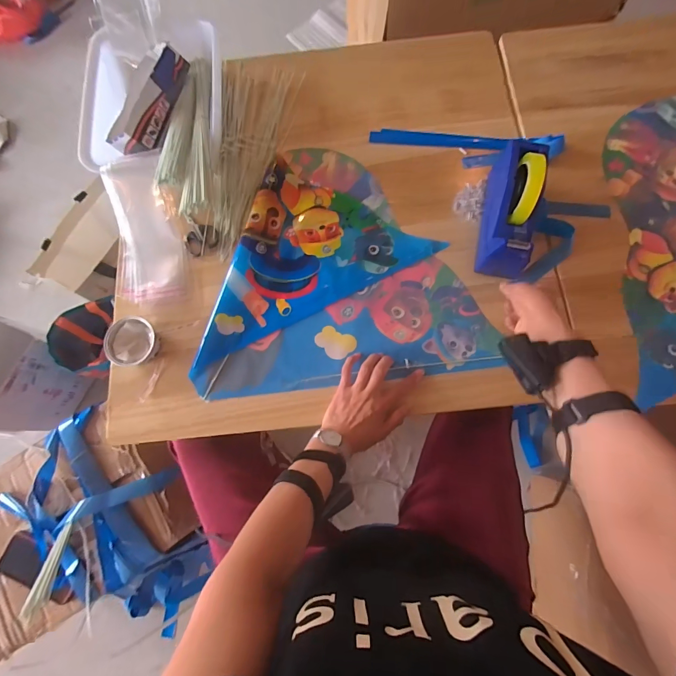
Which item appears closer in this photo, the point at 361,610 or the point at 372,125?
the point at 361,610

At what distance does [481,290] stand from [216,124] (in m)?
0.555

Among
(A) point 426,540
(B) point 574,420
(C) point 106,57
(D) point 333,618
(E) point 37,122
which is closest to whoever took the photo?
(D) point 333,618

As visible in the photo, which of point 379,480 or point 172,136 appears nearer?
point 172,136

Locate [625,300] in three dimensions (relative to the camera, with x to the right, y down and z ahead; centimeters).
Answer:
(49.2, -6.4, 62.7)

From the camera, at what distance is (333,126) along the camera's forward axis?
2.432ft

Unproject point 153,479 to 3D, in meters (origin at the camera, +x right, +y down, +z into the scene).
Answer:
(-0.400, 0.307, 0.798)

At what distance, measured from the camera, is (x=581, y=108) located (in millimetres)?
738

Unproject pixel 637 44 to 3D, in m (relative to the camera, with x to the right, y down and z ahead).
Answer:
(0.634, -0.619, 0.776)

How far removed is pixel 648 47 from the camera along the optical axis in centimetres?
77.4

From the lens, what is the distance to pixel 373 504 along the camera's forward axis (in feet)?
3.482

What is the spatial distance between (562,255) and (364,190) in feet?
1.233

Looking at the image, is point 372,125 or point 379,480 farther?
point 379,480

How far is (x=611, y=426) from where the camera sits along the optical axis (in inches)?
14.09

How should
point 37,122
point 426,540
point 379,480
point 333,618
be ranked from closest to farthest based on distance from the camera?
1. point 333,618
2. point 426,540
3. point 379,480
4. point 37,122

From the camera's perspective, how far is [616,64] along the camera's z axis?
0.751 m

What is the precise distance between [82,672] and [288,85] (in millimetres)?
1578

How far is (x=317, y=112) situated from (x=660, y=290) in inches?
28.48

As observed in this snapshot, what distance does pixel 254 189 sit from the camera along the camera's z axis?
0.710 m

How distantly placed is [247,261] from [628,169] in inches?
29.37

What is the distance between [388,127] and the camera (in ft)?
2.434

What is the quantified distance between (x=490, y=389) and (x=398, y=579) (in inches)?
13.25

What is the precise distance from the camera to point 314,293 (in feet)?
2.163
